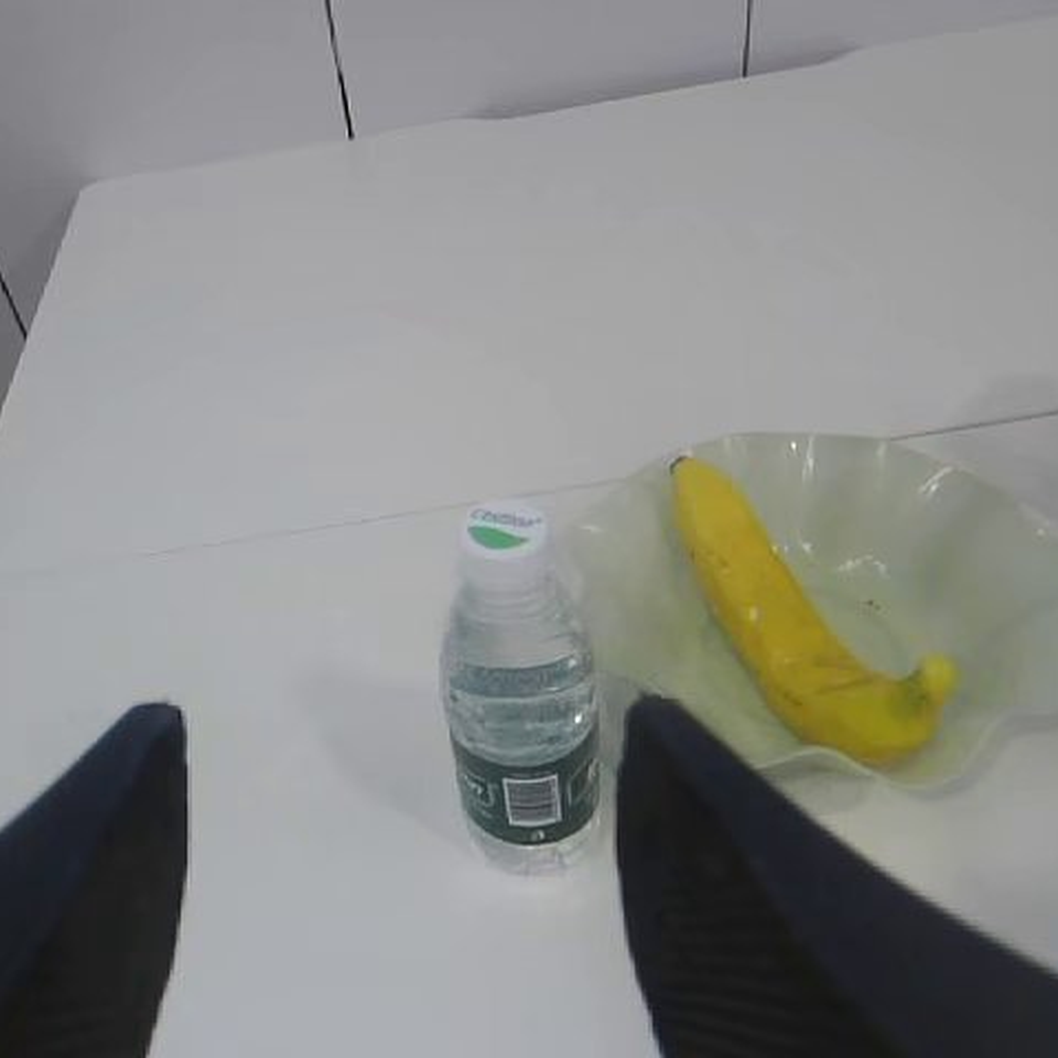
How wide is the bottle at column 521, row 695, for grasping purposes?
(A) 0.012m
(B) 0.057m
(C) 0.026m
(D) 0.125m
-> (B) 0.057m
